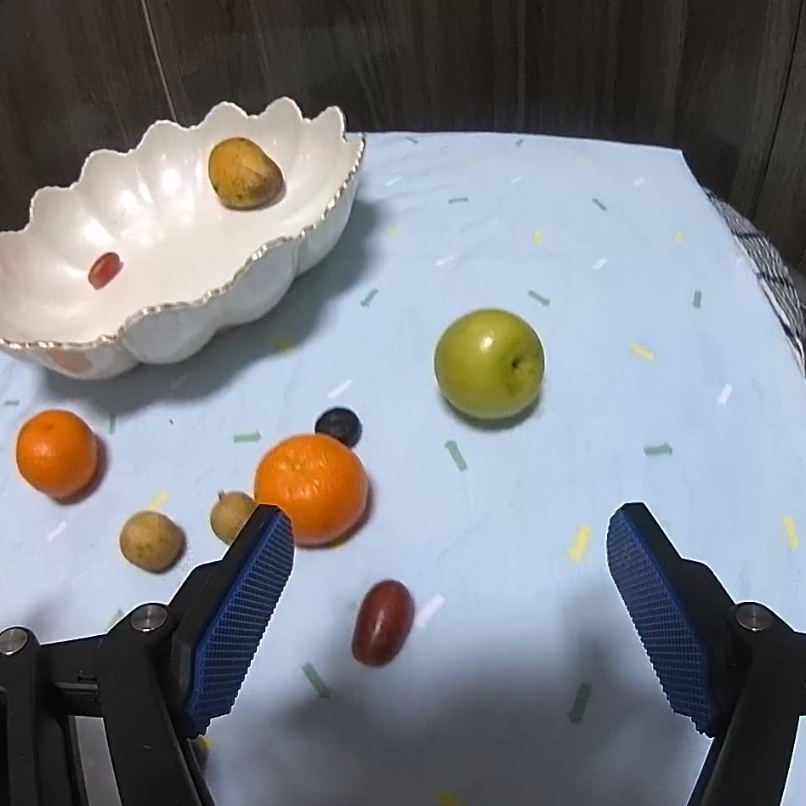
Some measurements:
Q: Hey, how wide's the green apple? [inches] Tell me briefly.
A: It's about 1.9 inches across.
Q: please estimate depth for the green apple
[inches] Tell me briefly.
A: About 8.4 inches from the camera.
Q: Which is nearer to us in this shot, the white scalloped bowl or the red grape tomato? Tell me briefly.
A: The red grape tomato, I think.
